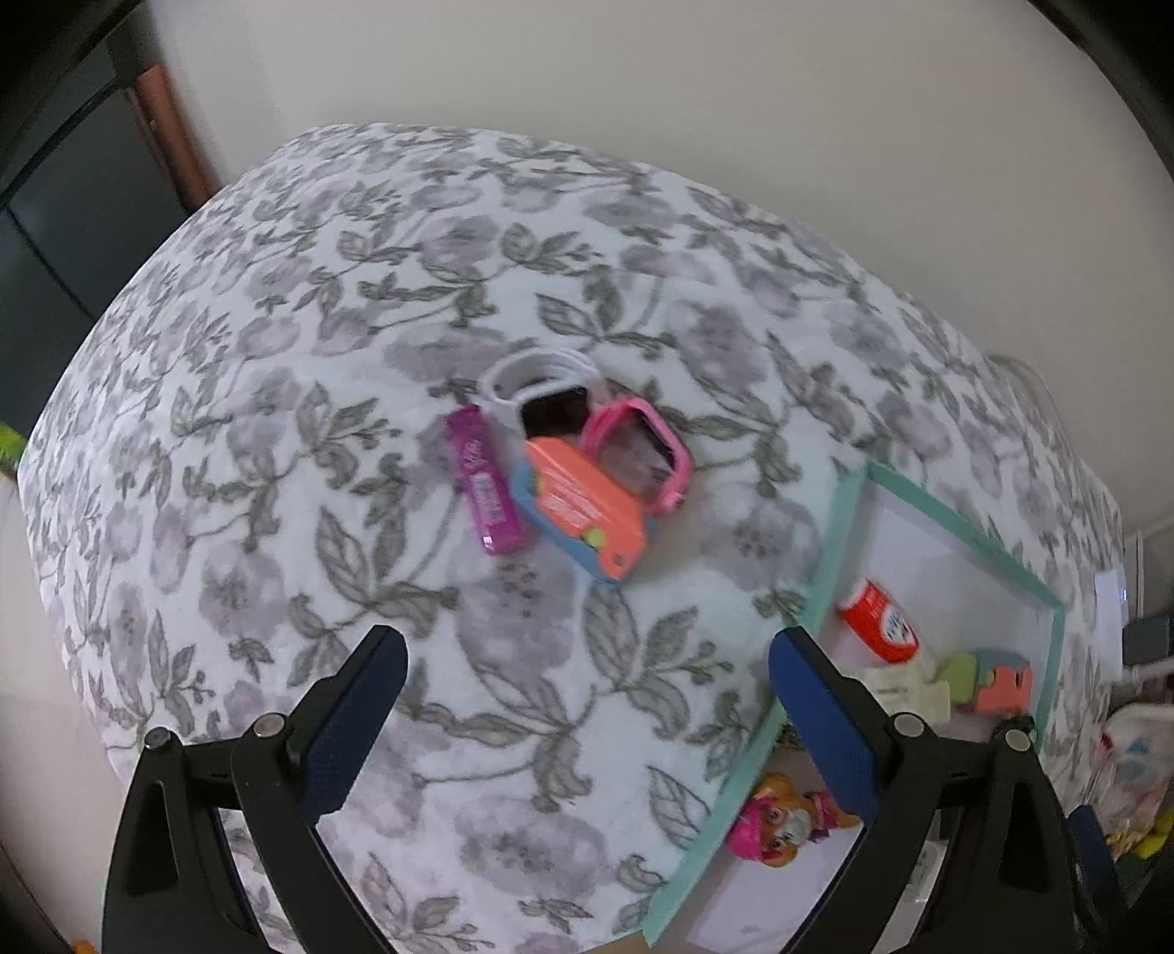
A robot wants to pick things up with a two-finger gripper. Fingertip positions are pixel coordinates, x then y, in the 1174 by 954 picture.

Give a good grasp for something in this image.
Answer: [[517, 564], [601, 441]]

